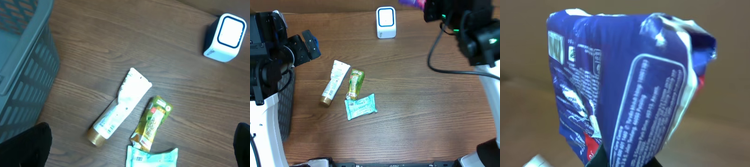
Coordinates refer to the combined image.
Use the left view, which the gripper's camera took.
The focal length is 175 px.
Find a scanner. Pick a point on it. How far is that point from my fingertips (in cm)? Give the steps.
Where the fingertips would meet: at (138, 132), depth ≈ 9.5 cm
Scanner: at (226, 37), depth ≈ 51.0 cm
Ahead = object depth - fingertip depth = 51.0 - 9.5 = 41.5 cm
Right of the fingertips ≈ 25.6 cm
Down from the fingertips ≈ -13.2 cm
Distance = √(ahead² + right² + down²) = √(41.5² + 25.6² + (-13.2)²) = 50.5 cm
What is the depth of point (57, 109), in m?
0.440
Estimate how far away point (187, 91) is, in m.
0.519
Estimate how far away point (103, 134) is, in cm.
40.2
